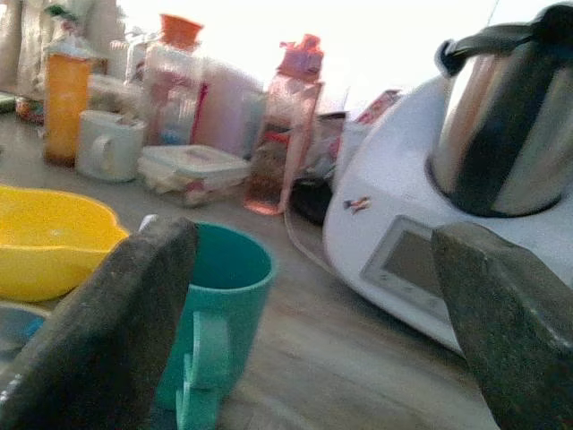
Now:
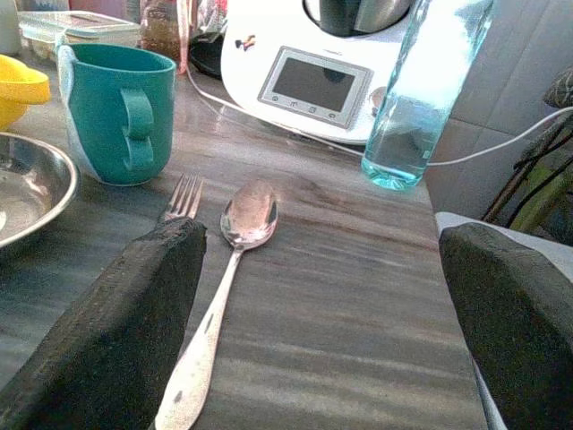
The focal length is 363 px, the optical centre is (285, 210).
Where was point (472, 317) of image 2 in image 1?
on the gripper
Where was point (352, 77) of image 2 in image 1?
hidden
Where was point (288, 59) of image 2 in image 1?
[406, 233]
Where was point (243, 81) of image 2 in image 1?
[347, 249]
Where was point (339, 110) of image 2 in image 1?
hidden
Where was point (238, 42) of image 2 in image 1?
[347, 203]
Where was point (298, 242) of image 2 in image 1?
out of view
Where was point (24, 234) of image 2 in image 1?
out of view
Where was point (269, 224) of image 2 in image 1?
out of view
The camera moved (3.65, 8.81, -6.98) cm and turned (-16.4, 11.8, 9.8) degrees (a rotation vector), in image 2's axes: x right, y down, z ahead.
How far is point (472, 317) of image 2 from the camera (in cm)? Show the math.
Match in image 1: it moves with the camera, so can't triangulate
Depth ≈ 8.5 cm
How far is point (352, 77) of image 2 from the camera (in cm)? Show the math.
Match in image 1: hidden, so can't triangulate
Depth ≈ 44.2 cm
